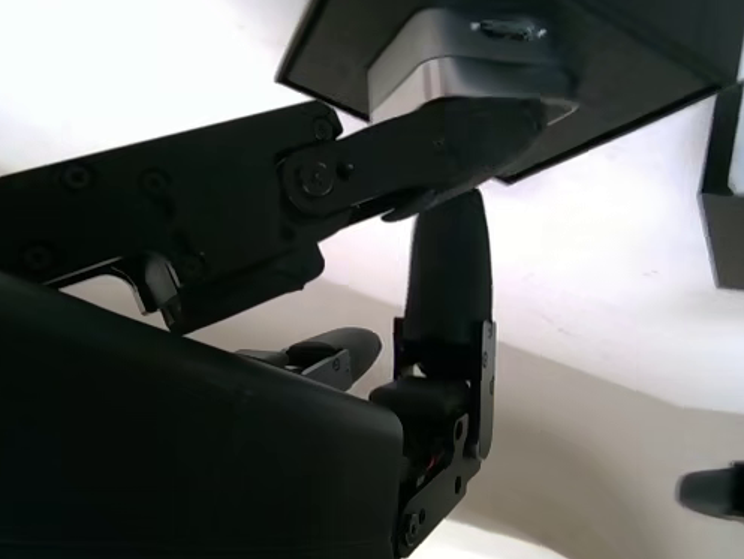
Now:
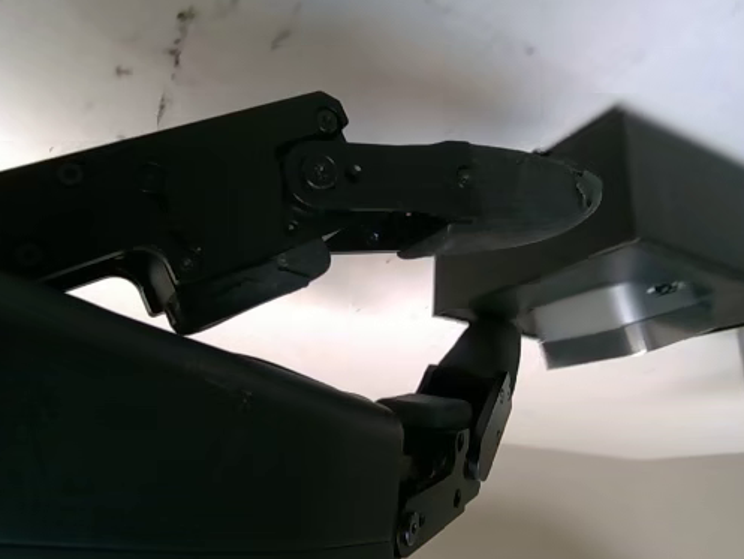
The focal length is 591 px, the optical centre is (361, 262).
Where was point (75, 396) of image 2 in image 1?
on the gripper
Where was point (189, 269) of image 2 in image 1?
on the gripper
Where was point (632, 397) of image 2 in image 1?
[634, 308]
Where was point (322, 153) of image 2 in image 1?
on the gripper
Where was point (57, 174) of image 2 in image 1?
on the gripper
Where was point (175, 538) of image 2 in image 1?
on the gripper
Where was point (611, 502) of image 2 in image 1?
[633, 437]
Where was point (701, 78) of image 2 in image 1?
out of view
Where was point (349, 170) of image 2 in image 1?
on the gripper
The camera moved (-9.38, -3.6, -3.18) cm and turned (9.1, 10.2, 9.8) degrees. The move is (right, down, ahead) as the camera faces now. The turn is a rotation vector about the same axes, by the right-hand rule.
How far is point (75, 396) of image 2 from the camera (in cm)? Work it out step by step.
In image 1: it moves with the camera, so can't triangulate
Estimated depth ≈ 5.6 cm
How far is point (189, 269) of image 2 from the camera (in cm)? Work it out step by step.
In image 1: it moves with the camera, so can't triangulate
Estimated depth ≈ 7.7 cm
